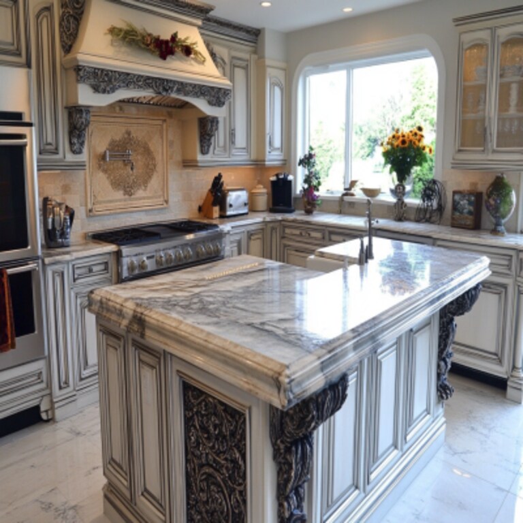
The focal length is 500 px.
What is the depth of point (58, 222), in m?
3.379
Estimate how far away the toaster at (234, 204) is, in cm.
484.4
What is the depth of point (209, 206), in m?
4.727
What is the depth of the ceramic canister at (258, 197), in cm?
525.0
